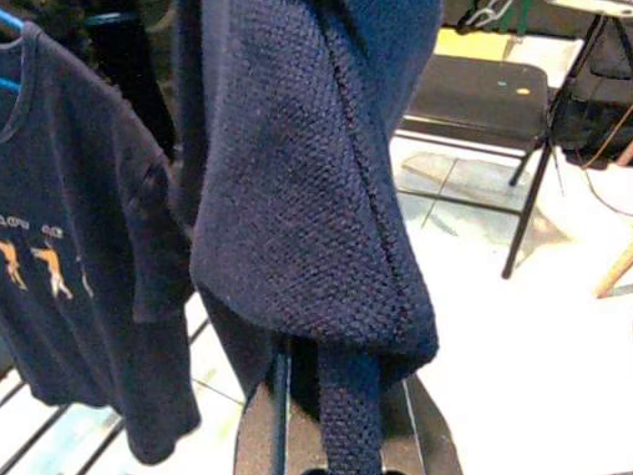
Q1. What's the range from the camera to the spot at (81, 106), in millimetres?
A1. I'd estimate 387 mm.

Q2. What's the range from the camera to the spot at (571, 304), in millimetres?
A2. I'd estimate 1241 mm.

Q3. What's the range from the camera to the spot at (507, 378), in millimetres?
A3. I'd estimate 1083 mm.

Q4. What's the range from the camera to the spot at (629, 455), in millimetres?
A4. I'd estimate 968 mm.

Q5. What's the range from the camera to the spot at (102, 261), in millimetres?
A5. I'd estimate 466 mm.

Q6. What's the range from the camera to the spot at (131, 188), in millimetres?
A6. I'd estimate 408 mm.

